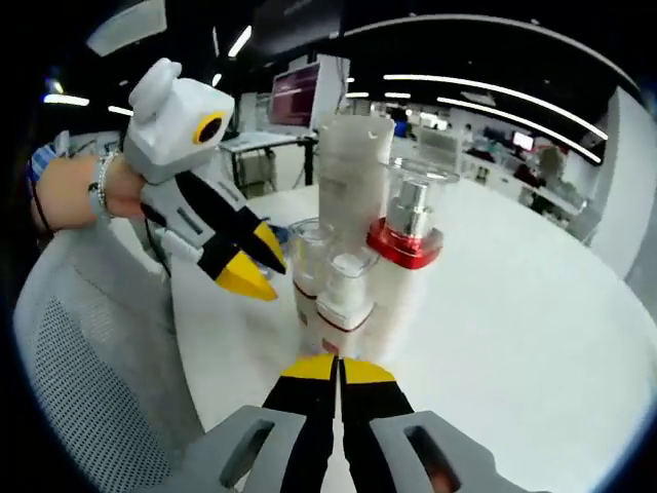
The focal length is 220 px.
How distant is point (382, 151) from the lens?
0.11 meters

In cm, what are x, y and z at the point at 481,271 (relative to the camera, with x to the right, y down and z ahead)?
(23.2, 2.6, 30.4)

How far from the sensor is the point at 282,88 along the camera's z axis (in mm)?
624

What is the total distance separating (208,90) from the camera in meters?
0.09

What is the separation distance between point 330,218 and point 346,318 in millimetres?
68

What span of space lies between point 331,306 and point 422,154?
218.1 cm

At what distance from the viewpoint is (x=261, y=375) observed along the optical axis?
0.536 feet

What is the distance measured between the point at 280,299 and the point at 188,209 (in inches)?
5.83

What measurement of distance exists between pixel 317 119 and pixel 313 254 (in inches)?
23.91

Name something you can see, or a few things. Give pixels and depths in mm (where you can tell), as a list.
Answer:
- grey mesh chair (92, 380)
- tall white tube (354, 175): 122 mm
- red collar (413, 253): 105 mm

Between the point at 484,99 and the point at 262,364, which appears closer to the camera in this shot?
the point at 262,364

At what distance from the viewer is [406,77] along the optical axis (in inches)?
135.35

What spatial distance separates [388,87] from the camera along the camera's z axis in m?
3.65

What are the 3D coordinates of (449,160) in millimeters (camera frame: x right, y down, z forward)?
(984, -866, 1667)

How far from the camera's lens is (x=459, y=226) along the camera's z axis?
0.44 meters

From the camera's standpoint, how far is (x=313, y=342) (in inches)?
6.30

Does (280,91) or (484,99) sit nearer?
(280,91)

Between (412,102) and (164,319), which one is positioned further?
(412,102)
